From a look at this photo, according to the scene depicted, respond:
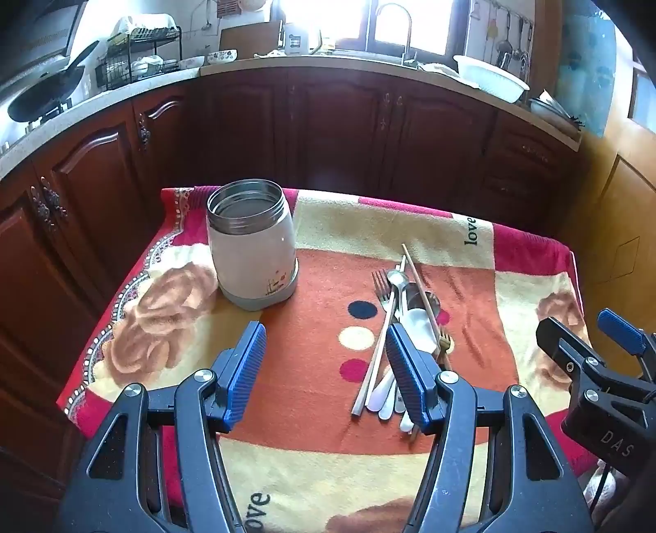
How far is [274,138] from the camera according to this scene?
37.76 inches

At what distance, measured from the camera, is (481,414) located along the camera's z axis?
0.06 metres

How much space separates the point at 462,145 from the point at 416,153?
20.2cm

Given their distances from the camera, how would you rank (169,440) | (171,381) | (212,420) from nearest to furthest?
(212,420), (169,440), (171,381)

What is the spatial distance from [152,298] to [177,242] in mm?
117

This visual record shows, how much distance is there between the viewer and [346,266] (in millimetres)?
355

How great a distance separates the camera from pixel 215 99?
0.83 meters

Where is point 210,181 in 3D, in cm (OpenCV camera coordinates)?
(-58.9, -44.9, 115.2)

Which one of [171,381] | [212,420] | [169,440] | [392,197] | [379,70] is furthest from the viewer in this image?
[392,197]

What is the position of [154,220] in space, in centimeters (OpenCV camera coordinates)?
(-65.9, -18.7, 80.5)

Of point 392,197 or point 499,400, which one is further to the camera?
point 392,197

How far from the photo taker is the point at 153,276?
0.33 metres

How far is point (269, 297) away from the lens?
0.956ft

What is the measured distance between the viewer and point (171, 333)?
265mm

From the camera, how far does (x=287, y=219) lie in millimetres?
257

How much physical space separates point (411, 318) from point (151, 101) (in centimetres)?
99.4

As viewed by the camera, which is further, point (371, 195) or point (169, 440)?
point (371, 195)

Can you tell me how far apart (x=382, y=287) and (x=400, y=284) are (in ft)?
0.09

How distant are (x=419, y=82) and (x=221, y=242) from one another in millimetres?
910

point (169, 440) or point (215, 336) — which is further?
point (215, 336)

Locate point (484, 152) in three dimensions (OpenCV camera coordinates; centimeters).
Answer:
(66.2, -48.0, 81.2)

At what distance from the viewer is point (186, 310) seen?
0.951 feet

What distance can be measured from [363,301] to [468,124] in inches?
35.55
